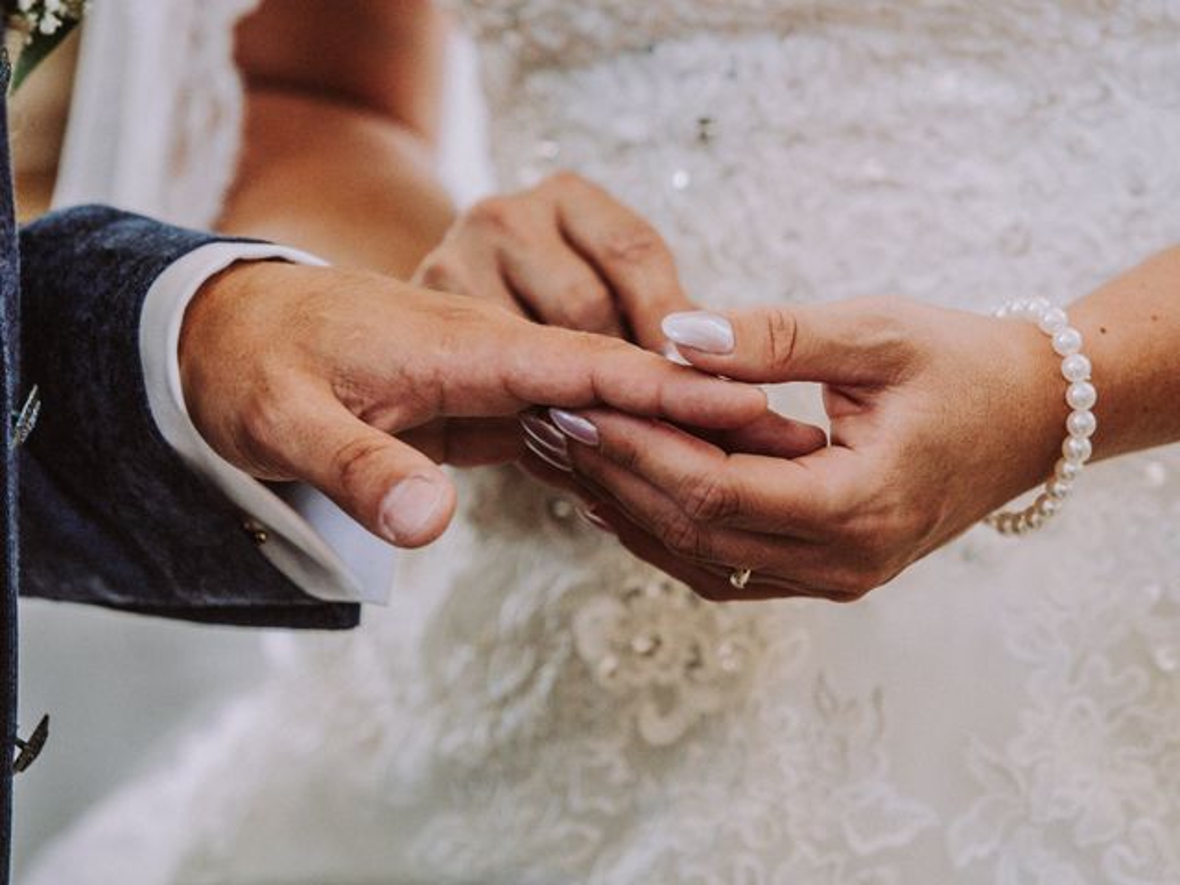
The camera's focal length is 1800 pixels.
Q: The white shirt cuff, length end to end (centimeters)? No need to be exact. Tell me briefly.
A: Roughly 12 cm.
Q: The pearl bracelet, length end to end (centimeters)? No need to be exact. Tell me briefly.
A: Roughly 6 cm.
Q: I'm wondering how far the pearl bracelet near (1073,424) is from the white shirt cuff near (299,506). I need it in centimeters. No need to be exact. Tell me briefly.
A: Somewhere around 24 cm.
